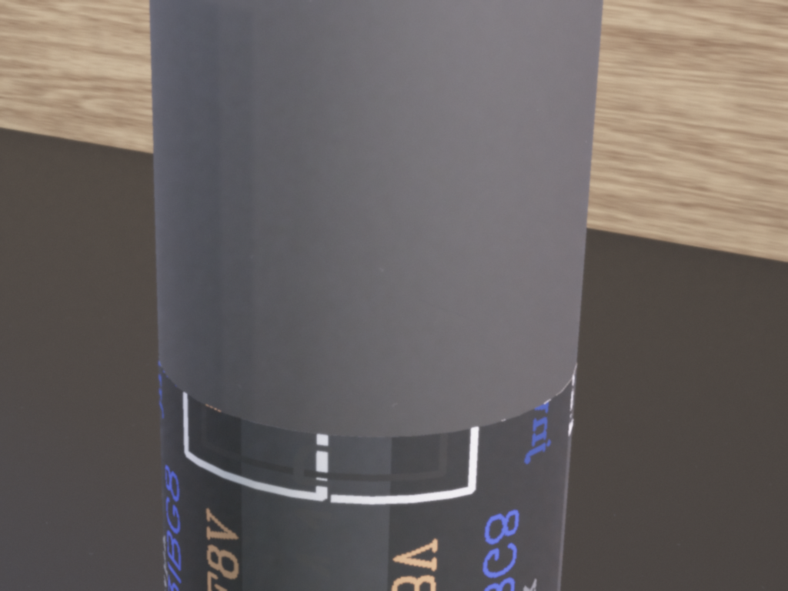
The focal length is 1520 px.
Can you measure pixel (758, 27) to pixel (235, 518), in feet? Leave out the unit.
9.1

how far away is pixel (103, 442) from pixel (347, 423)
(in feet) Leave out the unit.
6.3

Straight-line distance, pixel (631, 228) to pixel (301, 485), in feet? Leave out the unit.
9.6

